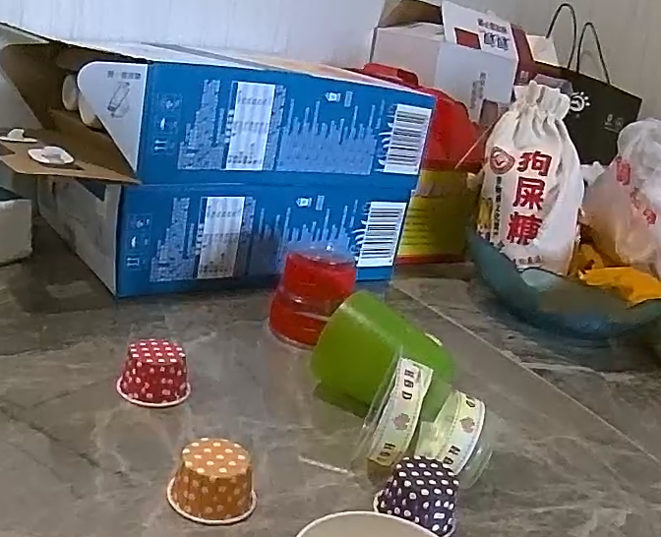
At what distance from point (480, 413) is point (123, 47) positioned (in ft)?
1.585

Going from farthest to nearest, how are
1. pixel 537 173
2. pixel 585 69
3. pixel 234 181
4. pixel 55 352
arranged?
1. pixel 585 69
2. pixel 537 173
3. pixel 234 181
4. pixel 55 352

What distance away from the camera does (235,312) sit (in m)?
0.633

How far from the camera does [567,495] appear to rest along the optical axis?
46.5 centimetres

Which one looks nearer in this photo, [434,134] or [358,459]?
[358,459]

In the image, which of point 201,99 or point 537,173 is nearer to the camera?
point 201,99

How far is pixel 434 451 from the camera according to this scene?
41.9 cm

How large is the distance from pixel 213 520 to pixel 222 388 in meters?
0.145

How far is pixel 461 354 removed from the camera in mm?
644

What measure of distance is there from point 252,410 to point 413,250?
0.410 meters

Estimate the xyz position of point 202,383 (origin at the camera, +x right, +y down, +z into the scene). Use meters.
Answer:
(-0.090, 0.080, 0.504)

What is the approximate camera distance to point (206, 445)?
1.261ft

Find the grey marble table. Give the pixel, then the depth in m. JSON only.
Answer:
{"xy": [11, 473], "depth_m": 0.368}

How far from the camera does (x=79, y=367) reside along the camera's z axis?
495mm

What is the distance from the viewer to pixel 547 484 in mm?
473

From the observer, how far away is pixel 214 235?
0.642 metres

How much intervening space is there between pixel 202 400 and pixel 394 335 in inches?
5.40

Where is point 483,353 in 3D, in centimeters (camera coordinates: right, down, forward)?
(14.0, 7.3, 66.0)
